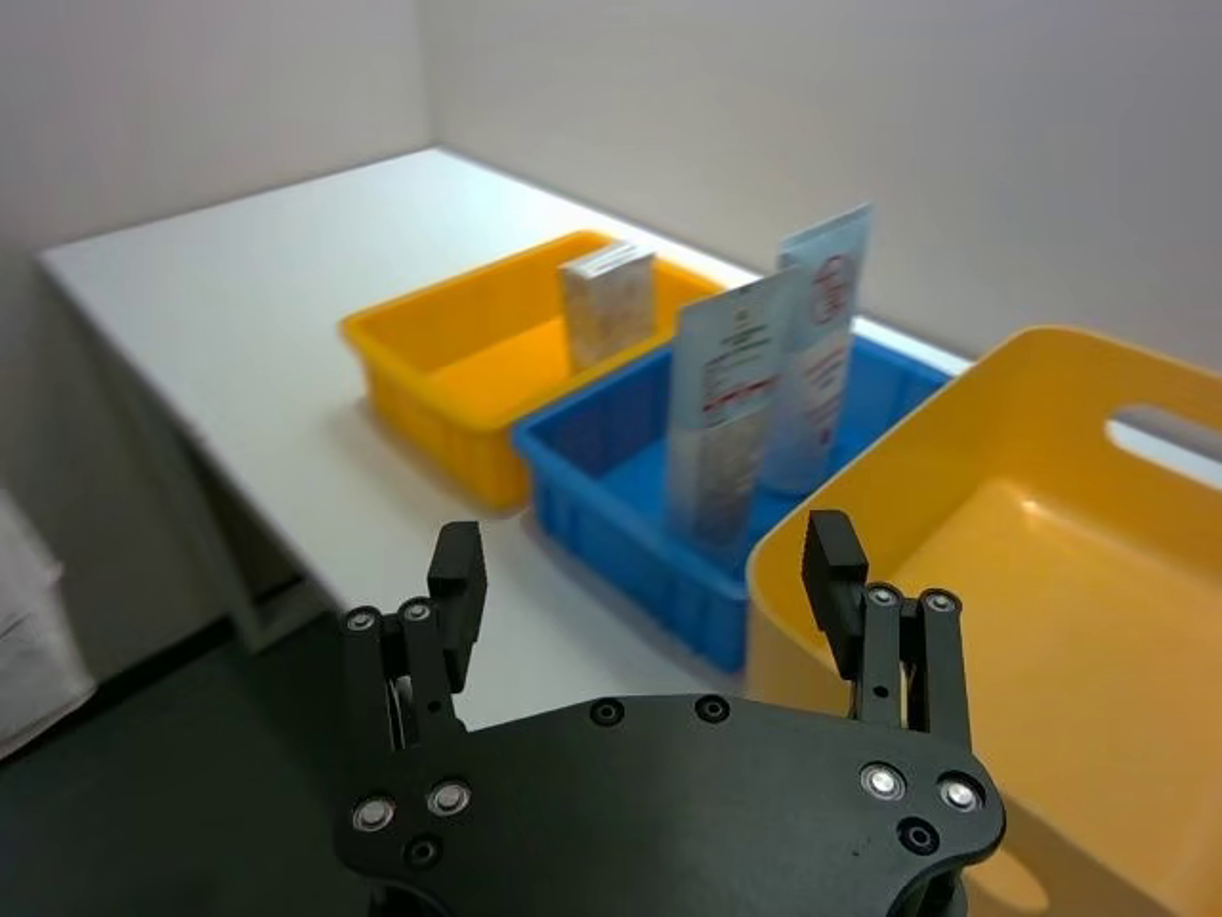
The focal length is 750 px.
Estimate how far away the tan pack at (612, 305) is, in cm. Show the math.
Actual size ≈ 6.9 cm
Endpoints: (562, 305), (655, 305)
Apparent size = 655 - 562 = 93 px
Depth = focal length * actual size / apparent size = 750 * 6.9 / 93 = 55.6 cm
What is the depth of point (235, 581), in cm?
114.7
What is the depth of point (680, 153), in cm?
73.9
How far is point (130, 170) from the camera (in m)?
0.825
